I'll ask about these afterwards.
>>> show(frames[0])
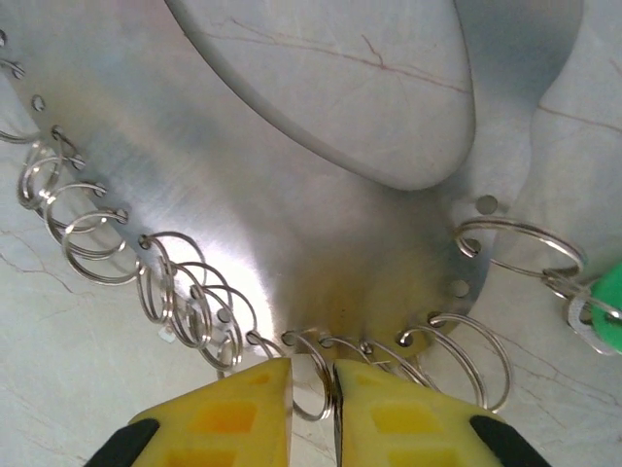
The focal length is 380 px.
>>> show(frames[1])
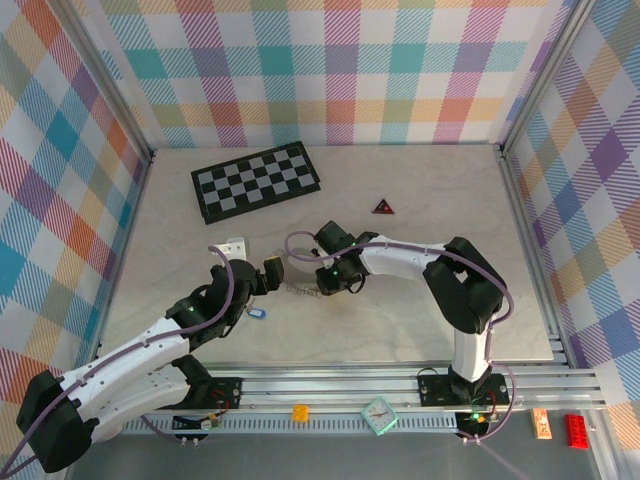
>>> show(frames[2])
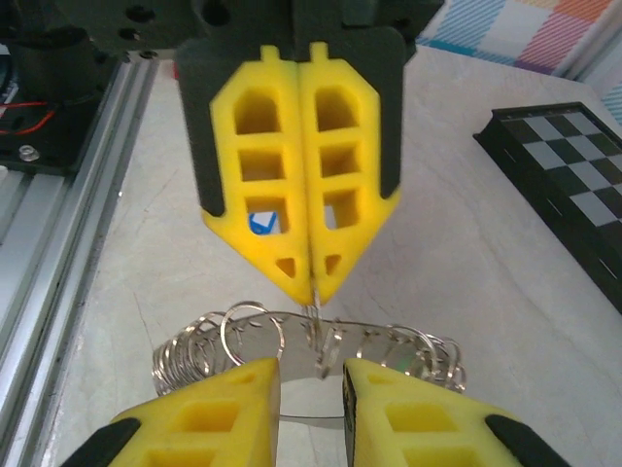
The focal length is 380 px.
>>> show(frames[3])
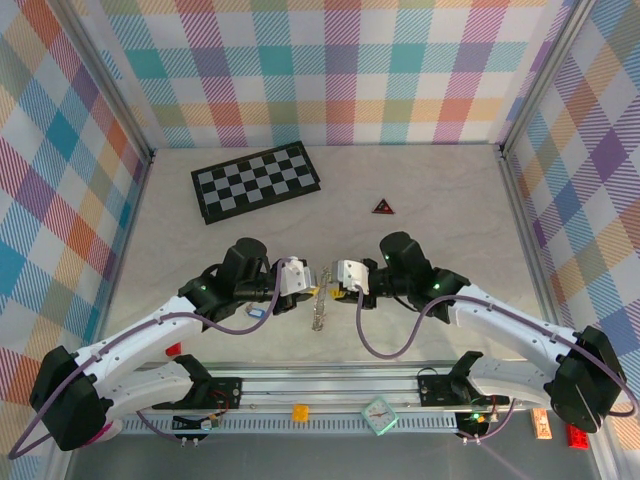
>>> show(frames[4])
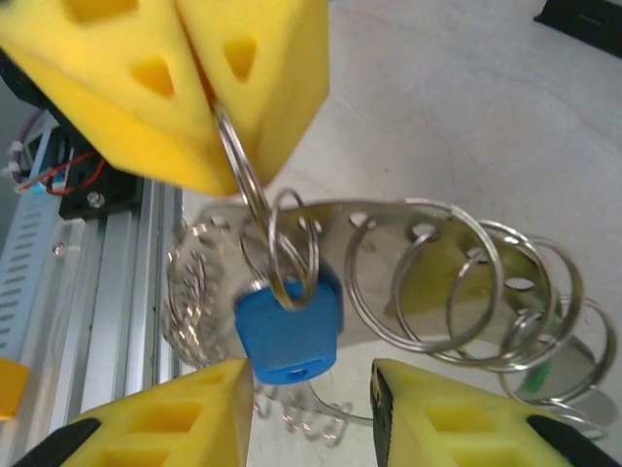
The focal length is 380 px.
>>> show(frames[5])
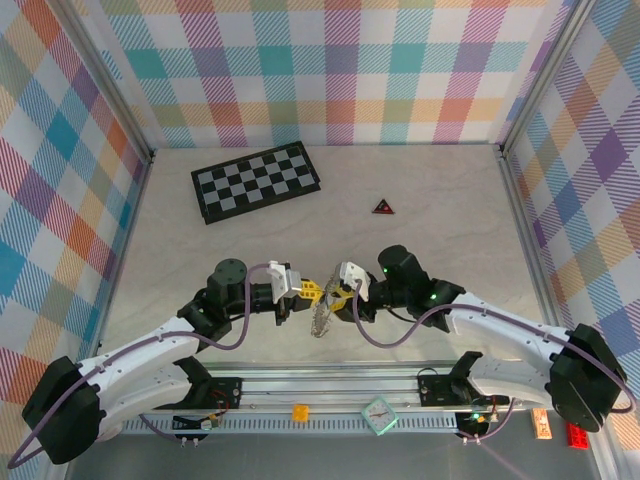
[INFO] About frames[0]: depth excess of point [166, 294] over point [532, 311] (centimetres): 2.5
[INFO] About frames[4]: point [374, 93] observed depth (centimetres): 37.8
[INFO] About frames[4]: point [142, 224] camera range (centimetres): 31.9
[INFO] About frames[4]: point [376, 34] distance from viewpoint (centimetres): 43.8
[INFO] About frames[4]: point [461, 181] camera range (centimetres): 30.4
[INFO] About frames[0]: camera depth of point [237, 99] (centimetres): 9.3
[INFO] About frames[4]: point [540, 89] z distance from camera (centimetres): 35.2
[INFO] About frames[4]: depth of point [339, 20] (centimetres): 46.4
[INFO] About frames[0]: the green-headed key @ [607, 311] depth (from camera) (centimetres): 7.7
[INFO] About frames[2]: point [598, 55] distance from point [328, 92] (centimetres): 82.8
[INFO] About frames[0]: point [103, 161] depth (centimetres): 10.7
